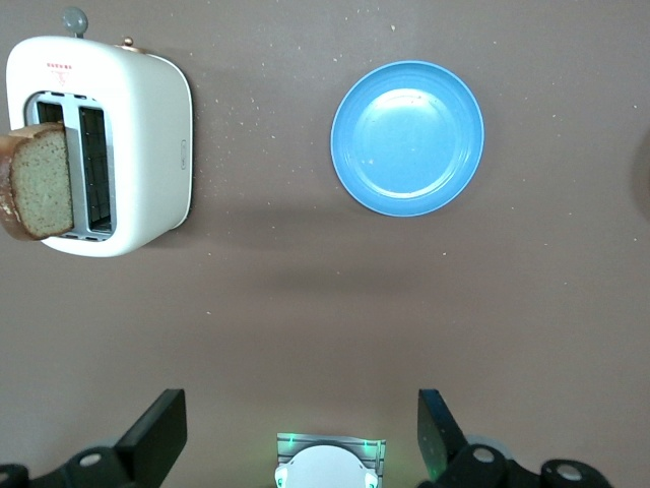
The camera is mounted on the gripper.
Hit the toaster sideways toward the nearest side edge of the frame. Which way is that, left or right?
Left
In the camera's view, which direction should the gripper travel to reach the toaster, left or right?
Left
